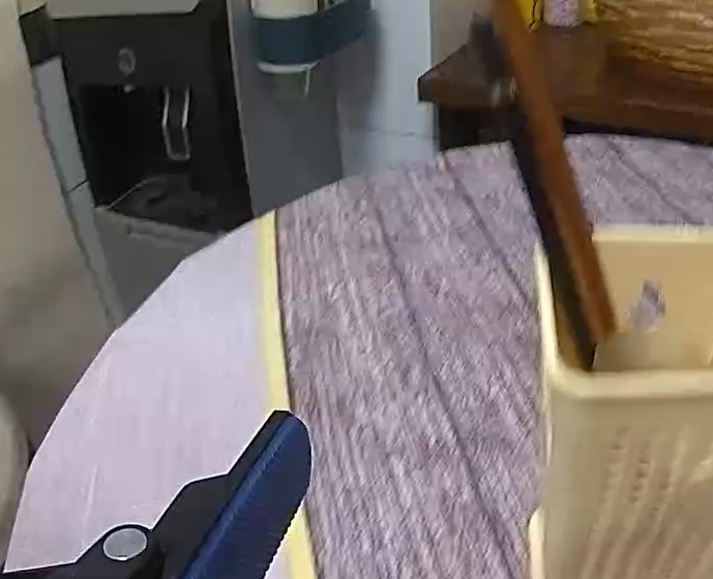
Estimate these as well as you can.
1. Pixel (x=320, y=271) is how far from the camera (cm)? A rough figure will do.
Close to 46 cm.
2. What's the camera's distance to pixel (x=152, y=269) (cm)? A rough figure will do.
Depth: 95 cm.
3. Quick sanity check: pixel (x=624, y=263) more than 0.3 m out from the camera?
no
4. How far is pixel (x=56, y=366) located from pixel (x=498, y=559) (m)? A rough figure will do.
roughly 0.89 m
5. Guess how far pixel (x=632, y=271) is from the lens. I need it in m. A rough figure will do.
It's about 0.20 m away.
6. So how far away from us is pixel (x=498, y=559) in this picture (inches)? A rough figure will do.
10 in, roughly.
